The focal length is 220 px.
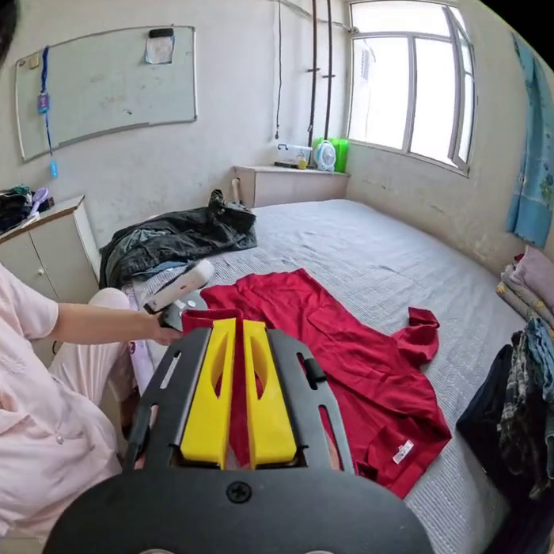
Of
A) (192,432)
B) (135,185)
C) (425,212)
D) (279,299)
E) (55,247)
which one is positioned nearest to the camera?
(192,432)

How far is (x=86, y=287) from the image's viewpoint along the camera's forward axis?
1.02 metres

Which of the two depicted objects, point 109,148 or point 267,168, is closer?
point 109,148

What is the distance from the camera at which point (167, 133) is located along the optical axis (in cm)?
138.1

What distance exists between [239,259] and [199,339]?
0.81m

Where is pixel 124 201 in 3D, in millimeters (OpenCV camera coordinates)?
(-1116, -627, 1404)

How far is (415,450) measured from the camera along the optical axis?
30.6cm

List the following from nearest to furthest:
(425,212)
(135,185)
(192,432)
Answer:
(192,432)
(135,185)
(425,212)

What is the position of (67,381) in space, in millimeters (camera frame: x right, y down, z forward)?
(-521, 238, 348)

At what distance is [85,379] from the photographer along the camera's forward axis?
38.3cm

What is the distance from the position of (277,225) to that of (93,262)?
3.802 feet

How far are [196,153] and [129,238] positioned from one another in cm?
110.6

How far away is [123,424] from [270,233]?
43.56 inches

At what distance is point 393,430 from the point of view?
34.5 centimetres

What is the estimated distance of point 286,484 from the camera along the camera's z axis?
3.8cm

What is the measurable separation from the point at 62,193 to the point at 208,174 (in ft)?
3.79

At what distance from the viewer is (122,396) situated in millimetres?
569

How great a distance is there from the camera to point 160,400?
60 mm

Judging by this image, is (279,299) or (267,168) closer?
(279,299)

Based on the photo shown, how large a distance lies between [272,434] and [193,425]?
0.083ft

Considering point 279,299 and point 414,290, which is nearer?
point 279,299

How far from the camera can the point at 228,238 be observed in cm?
93.4

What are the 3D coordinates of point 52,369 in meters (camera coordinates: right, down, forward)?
(-0.575, 0.213, 0.343)
